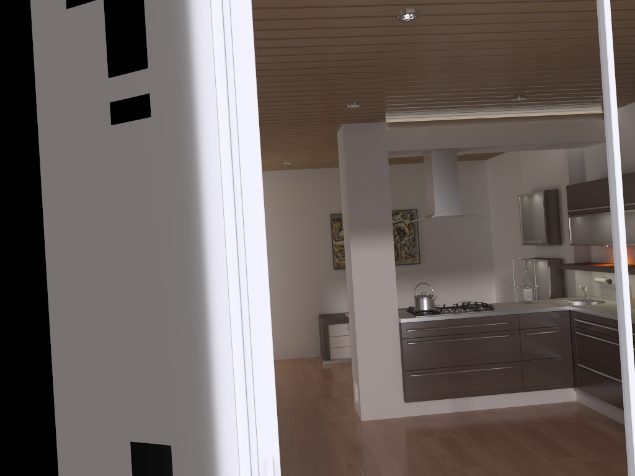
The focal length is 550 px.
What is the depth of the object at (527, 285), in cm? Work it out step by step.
Endpoints: (526, 271), (528, 302)
Real size ≈ 31.4 cm
Size in the image = √((528 - 526)² + (302 - 271)²) = 31 px
Distance from the camera = focal length × real size / size in the image = 550 × 31.4 / 31 = 557.1 cm
